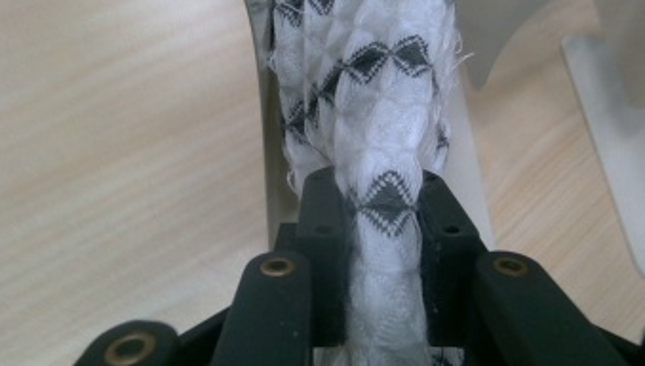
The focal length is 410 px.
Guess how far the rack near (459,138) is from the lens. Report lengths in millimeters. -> Its depth is about 180 mm.
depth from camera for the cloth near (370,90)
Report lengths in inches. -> It's roughly 3.5 in from the lens.
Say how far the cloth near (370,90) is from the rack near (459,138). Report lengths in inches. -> Close to 4.1 in.
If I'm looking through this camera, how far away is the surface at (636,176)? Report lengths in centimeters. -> The depth is 18.1 cm.
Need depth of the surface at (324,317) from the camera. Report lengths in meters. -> Approximately 0.076 m.
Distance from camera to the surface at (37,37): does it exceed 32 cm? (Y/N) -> N
